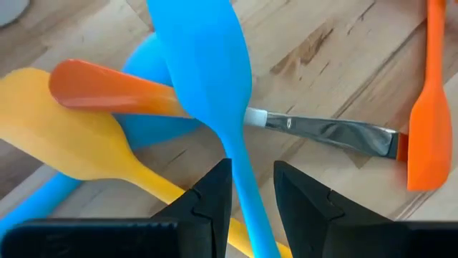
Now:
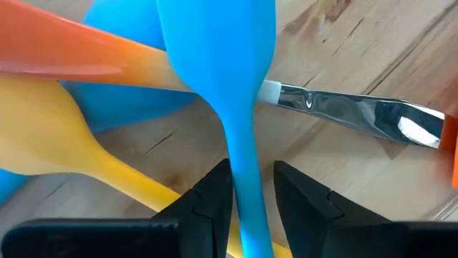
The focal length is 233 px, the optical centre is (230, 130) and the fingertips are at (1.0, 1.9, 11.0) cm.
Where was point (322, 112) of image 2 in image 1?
[300, 131]
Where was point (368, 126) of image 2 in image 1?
[339, 141]
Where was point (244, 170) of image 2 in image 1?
[242, 175]
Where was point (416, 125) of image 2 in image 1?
[377, 140]
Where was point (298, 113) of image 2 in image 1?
[281, 134]
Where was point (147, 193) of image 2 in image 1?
[169, 194]
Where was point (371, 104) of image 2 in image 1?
[339, 125]
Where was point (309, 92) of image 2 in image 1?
[289, 117]
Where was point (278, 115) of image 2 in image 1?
[267, 136]
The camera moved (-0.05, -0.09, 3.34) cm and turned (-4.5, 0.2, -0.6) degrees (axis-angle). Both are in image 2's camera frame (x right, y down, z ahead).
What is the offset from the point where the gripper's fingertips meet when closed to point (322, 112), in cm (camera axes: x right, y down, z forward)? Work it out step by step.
Same point in image 1: (300, 131)
Lens distortion: small
Corrected for the turn = (300, 131) rotated by (4.5, -0.2, 0.6) degrees = (299, 113)
Disparity in x = 299 − 322 = -23 px
Pixels from centre = 299 − 230 = 69 px
Depth = (focal length × move right − pixels from centre × move ahead) ÷ disparity = (233 × (-0.05) − 69 × 3.34) ÷ (-23) = (-11.65 − 230.46) ÷ (-23) = -242.11 ÷ (-23) = 10.5 cm
Right of the camera = (x − centre x) × depth ÷ focal length = (322 − 230) × 10.5 ÷ 233 = 4.1 cm
Down from the camera = (y − centre y) × depth ÷ focal length = (112 − 130) × 10.5 ÷ 233 = -0.8 cm
From the fingertips = (right, down, depth) − fingertips = (4.1, -0.8, 10.5) − (1.0, 1.9, 11.0) = (3.1, -2.7, -0.5) cm
Between the fingers? no
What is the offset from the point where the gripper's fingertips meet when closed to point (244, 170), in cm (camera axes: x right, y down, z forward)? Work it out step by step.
Same point in image 1: (242, 175)
Lens distortion: small, but there's too little parallax to triangulate reliably
Depth ≈ 8.6 cm
Right of the camera = (x − centre x) × depth ÷ focal length = (244 − 230) × 8.6 ÷ 233 = 0.5 cm
Down from the camera = (y − centre y) × depth ÷ focal length = (170 − 130) × 8.6 ÷ 233 = 1.5 cm
From the fingertips = (right, down, depth) − fingertips = (0.5, 1.5, 8.6) − (1.0, 1.9, 11.0) = (-0.5, -0.4, -2.4) cm
Between the fingers? maybe
